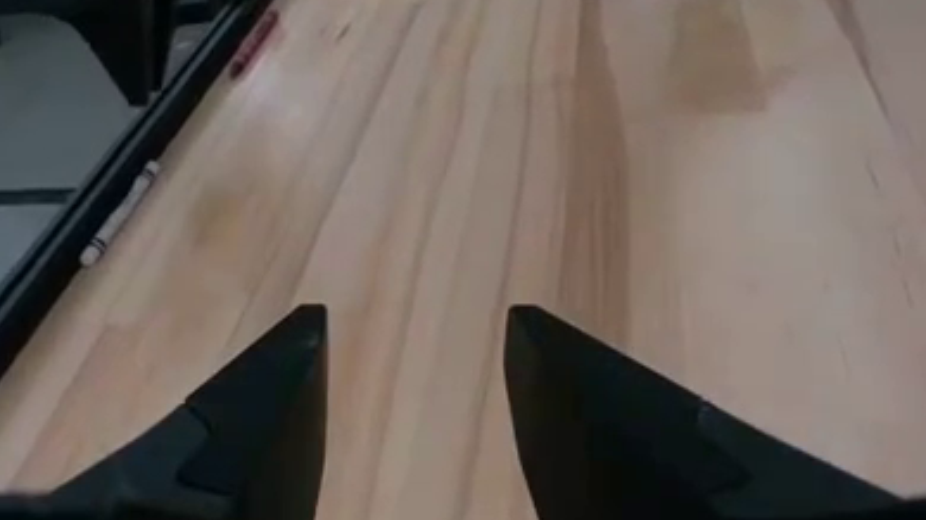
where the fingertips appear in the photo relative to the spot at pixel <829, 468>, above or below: Above.
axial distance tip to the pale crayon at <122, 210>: 31 cm.
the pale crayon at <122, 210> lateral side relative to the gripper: Left.
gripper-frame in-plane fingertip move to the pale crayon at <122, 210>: Left by 15 cm; down by 9 cm.
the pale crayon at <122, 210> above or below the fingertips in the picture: Above.
